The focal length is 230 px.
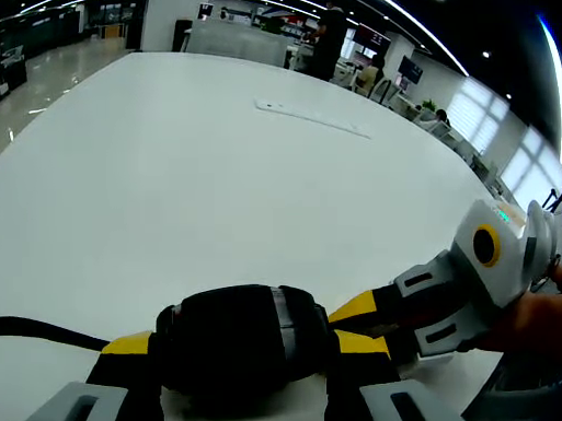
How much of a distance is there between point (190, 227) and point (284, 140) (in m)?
0.217

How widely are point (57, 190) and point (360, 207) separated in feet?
1.185

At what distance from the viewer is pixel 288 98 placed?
52.3cm

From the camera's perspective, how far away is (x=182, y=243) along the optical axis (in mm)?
177

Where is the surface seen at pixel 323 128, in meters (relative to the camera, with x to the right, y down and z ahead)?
(0.088, -0.164, 0.440)

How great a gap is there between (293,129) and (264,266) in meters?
0.275

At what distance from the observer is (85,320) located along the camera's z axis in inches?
4.13

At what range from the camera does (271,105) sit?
0.450 meters

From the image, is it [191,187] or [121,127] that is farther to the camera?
[121,127]

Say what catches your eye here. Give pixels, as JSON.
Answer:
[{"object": "tape measure", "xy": [232, 329]}]

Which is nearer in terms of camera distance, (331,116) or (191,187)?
(191,187)

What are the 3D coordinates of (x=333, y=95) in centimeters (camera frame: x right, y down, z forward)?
(19.0, -39.7, 72.1)

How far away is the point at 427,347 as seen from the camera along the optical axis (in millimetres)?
118

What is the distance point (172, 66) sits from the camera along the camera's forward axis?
0.536 metres

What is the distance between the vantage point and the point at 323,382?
13.5 centimetres

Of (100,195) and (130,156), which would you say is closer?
(100,195)

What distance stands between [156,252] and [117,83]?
469 mm

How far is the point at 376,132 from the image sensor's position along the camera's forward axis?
1.844ft
